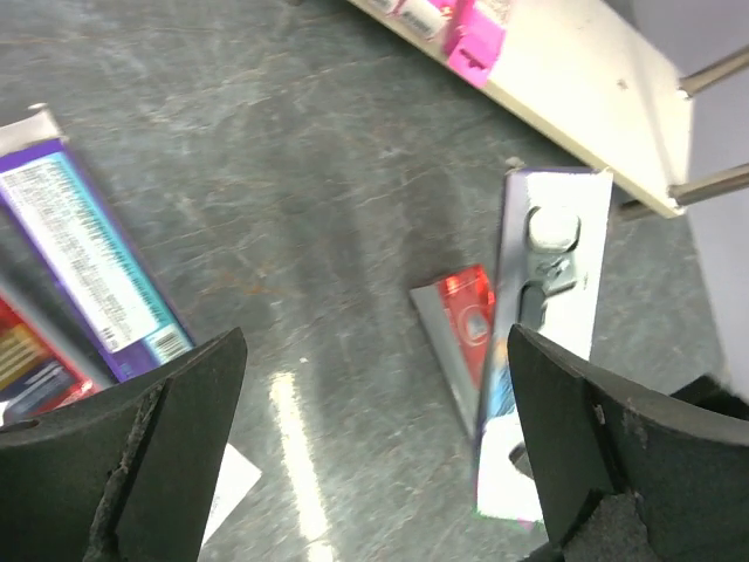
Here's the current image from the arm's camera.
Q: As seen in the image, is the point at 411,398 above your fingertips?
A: no
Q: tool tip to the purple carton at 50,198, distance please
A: 235 millimetres
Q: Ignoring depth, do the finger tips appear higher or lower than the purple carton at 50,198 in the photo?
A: lower
